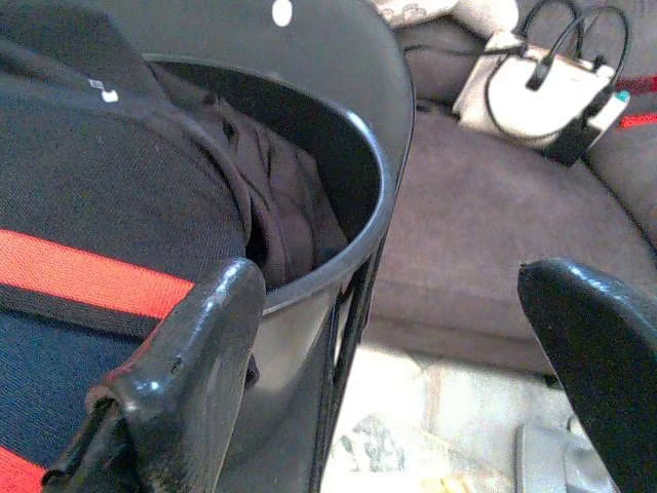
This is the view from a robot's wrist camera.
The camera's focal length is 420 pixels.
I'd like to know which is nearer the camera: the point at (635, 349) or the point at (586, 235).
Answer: The point at (635, 349).
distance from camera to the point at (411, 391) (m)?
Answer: 0.924 metres.
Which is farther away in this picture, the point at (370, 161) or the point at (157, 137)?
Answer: The point at (370, 161).
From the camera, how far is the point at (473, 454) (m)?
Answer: 0.851 metres.
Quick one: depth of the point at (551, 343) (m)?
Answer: 0.092 metres.
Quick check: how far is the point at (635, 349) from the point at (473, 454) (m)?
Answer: 0.923 metres.
